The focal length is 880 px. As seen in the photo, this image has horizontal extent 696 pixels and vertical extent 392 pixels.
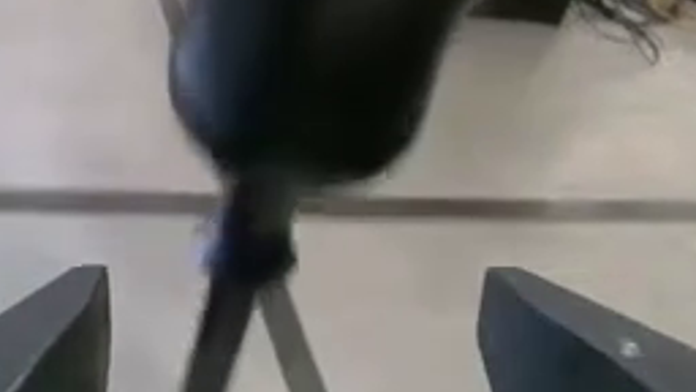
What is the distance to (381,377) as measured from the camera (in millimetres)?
1747

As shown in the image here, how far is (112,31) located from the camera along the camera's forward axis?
2.49 metres

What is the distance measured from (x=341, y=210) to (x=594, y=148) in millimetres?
1019

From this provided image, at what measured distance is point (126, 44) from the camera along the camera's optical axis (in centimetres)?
245.8

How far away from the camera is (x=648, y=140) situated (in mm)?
2933

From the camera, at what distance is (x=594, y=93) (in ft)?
10.09

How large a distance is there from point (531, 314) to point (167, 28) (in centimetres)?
261.7

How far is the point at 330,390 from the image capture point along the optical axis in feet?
5.50

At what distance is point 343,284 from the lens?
1.92 meters

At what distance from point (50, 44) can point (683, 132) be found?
80.57 inches

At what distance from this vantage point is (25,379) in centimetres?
7.1

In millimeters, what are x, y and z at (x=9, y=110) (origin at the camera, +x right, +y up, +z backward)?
(-826, 208, -2054)

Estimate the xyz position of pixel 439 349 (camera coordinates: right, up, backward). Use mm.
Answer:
(179, -312, -1860)

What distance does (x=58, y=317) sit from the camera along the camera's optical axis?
86 millimetres

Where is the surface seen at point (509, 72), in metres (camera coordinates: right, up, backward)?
(0.531, 0.418, -3.032)

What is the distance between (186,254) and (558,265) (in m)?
0.94

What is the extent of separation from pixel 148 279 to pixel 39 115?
0.59 meters

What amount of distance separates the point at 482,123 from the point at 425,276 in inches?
32.12
